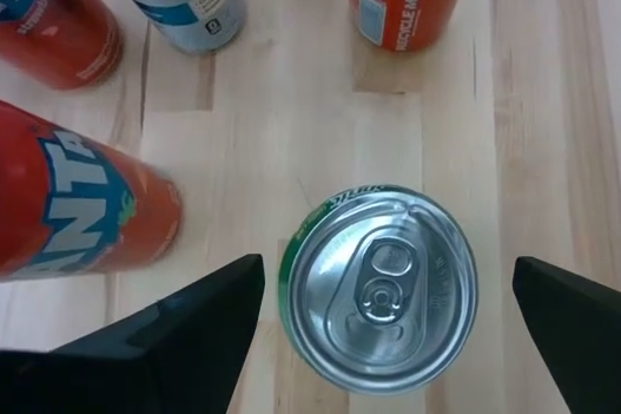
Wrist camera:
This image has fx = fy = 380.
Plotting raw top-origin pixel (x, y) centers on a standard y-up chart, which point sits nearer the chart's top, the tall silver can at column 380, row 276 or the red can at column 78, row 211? the tall silver can
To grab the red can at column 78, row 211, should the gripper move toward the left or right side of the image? left
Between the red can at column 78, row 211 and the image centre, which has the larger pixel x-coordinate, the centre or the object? the centre
